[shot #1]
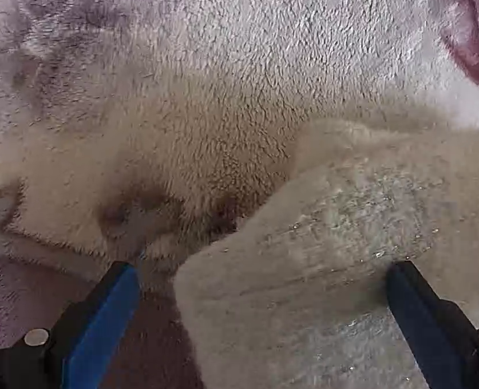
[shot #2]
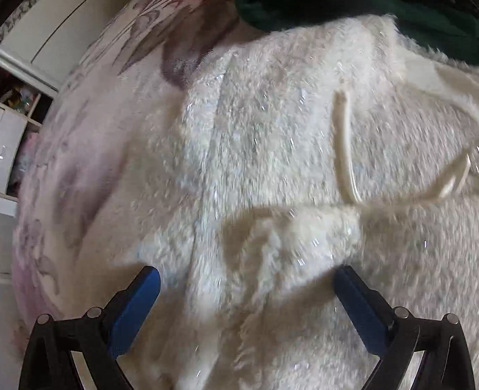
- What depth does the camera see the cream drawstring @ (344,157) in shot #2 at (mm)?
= 88
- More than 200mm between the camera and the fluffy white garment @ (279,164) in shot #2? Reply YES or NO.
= NO
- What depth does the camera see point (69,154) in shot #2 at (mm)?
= 250
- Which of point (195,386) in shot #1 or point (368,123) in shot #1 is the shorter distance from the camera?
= point (195,386) in shot #1
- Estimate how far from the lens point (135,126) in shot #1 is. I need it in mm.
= 181
